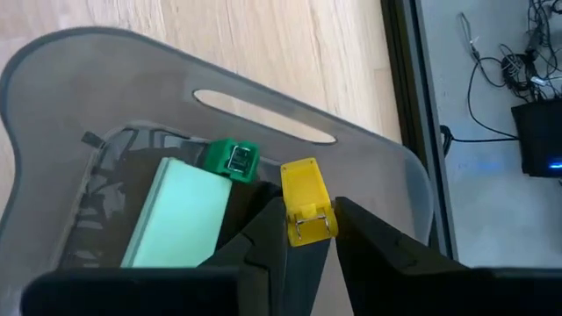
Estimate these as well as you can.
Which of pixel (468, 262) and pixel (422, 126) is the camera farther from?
Pixel (468, 262)
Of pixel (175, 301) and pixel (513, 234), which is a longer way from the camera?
Pixel (513, 234)
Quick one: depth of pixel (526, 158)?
174 cm
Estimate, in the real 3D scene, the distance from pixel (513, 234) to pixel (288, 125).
213 cm
